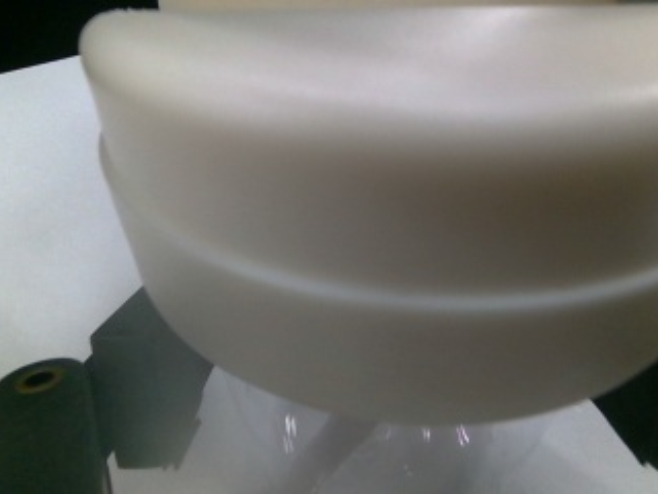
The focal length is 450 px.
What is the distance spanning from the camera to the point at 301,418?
128 millimetres

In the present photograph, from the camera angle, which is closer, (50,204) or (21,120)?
(50,204)

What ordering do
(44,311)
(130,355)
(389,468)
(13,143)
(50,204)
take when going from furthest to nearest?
(13,143) → (50,204) → (44,311) → (389,468) → (130,355)

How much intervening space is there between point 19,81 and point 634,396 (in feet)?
1.354

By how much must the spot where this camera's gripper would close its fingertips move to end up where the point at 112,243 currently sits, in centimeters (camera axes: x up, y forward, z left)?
(1.0, 8.1, 10.6)

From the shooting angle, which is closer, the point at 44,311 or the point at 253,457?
the point at 253,457

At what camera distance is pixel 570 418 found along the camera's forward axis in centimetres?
12.6

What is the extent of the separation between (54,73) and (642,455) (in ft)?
1.367

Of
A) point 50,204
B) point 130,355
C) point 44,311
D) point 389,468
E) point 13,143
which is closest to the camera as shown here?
point 130,355

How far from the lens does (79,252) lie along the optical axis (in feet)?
0.623

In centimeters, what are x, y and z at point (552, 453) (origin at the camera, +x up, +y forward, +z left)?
(-5.7, 11.9, -6.1)

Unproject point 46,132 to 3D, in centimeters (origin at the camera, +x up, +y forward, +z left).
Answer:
(6.8, 27.3, 16.9)

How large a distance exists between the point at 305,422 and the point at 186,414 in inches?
1.95

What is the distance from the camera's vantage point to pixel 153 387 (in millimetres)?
73

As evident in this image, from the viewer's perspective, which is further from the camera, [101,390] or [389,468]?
[389,468]

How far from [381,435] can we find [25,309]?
0.452ft

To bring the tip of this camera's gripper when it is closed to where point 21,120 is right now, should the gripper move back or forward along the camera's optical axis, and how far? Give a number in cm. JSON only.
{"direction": "forward", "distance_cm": 17.5}

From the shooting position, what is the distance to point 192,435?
0.414 feet

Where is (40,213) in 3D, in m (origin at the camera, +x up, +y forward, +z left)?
(0.016, 0.211, 0.134)

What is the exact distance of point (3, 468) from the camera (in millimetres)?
50

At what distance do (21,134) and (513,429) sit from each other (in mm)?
301

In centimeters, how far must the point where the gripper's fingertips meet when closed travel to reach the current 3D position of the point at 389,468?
5.1

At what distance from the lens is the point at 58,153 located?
9.96 inches

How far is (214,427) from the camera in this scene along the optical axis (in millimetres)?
130

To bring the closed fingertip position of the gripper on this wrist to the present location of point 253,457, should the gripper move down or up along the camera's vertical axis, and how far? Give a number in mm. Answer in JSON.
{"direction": "down", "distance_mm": 49}

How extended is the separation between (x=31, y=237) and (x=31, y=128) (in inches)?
4.58

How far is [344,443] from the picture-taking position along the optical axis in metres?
0.124
